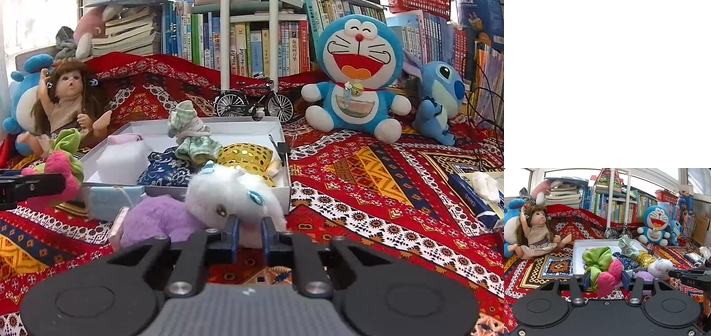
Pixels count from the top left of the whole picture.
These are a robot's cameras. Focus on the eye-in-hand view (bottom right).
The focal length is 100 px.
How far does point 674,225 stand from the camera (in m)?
0.556

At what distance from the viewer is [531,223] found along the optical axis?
27.9 cm

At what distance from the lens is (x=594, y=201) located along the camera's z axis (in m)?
0.487

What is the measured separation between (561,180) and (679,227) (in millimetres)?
809

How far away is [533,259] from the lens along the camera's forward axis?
10.65 inches

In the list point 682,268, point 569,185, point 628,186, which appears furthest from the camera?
point 628,186

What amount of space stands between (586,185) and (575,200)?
10.1 centimetres

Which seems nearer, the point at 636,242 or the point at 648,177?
the point at 636,242

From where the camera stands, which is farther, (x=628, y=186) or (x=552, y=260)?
(x=628, y=186)

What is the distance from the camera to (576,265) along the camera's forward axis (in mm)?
290

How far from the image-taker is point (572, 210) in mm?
417

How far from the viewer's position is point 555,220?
42.5cm

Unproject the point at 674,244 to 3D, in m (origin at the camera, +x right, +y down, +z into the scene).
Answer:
(0.495, -0.040, 0.587)

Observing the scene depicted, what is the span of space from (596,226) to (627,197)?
0.261 metres

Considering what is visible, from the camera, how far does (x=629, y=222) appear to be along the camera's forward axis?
61.0 centimetres

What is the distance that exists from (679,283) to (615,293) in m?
0.222

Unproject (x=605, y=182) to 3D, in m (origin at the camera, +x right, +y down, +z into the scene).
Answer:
(-0.011, -0.427, 0.510)
